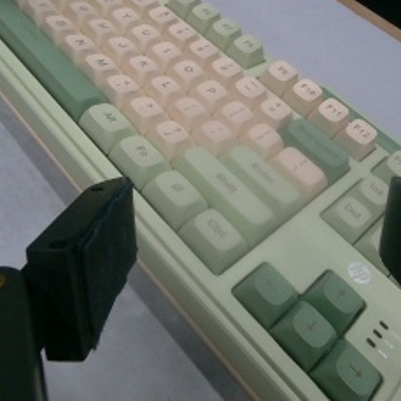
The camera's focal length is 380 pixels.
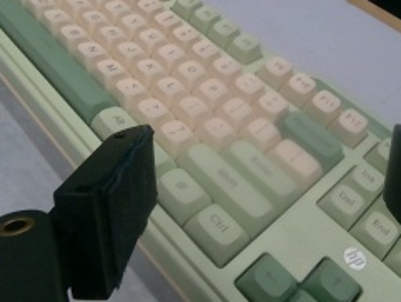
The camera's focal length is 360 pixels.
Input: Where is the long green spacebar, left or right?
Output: left
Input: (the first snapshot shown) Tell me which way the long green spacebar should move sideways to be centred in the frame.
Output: right
